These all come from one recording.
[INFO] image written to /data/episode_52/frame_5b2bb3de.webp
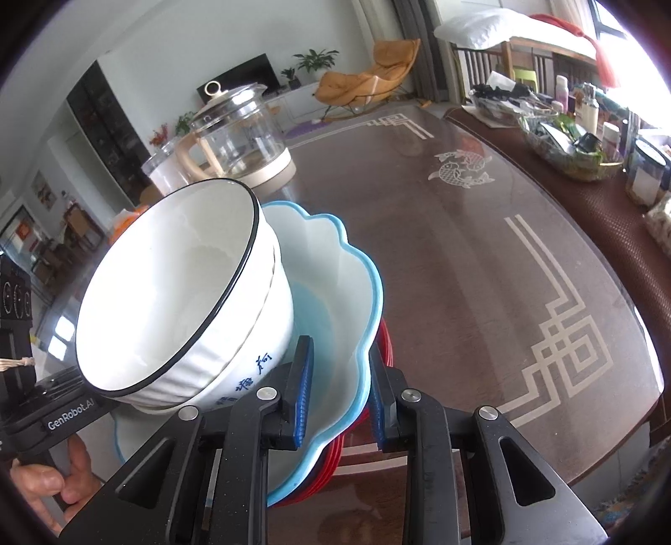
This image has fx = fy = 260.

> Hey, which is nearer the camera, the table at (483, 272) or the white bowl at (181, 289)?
the white bowl
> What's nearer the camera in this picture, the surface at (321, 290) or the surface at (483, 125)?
the surface at (321, 290)
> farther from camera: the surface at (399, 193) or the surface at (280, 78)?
the surface at (280, 78)
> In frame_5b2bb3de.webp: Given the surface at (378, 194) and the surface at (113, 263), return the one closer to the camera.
the surface at (113, 263)
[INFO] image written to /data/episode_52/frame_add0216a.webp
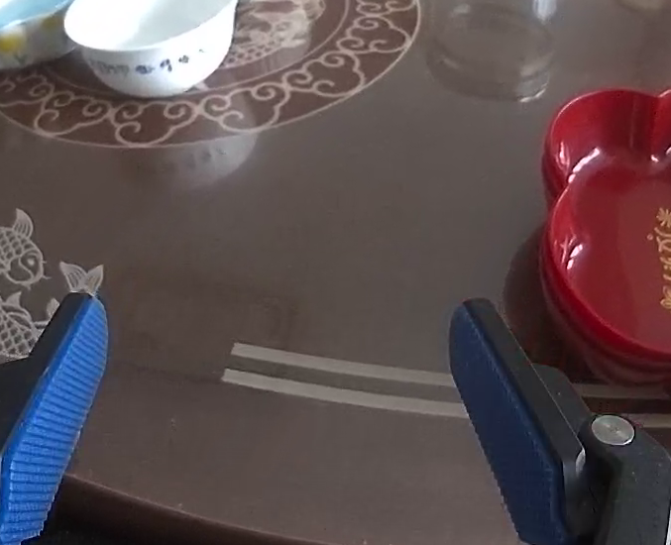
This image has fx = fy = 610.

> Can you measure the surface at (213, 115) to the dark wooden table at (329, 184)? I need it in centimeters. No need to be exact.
about 9 cm
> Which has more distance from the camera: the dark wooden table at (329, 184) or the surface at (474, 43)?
the surface at (474, 43)
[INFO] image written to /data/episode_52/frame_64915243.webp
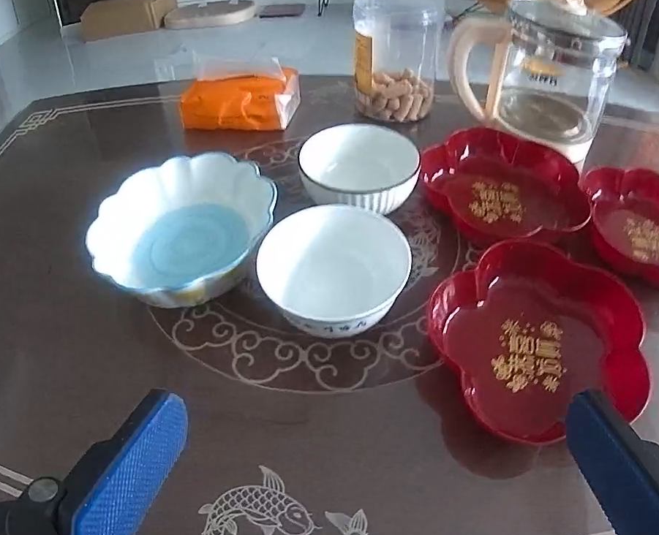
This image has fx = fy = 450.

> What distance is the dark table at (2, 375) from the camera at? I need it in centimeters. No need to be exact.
about 33 cm
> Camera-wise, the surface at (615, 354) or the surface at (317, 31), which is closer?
the surface at (615, 354)
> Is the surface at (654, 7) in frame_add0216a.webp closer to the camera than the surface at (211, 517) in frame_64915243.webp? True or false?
false
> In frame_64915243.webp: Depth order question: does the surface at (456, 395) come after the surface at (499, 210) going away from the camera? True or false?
false
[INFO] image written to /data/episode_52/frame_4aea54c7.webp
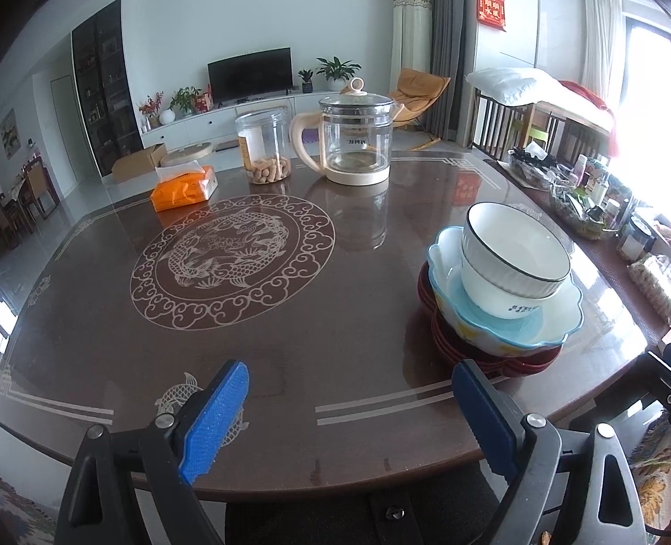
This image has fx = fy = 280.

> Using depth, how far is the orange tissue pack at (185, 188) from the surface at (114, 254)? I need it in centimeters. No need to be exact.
about 21 cm
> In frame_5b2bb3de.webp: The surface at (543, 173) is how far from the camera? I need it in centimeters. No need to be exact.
about 33 cm
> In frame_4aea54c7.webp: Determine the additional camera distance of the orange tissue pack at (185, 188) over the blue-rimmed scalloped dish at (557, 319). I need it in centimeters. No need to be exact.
about 32 cm
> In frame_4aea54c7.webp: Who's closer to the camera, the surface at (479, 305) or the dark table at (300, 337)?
the surface at (479, 305)
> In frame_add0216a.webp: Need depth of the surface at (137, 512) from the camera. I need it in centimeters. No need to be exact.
about 22 cm
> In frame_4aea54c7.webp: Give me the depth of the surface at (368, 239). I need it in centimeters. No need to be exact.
about 42 cm
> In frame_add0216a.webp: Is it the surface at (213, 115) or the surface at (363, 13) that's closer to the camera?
the surface at (213, 115)
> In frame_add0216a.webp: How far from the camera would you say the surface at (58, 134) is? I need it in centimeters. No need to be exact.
about 35 cm
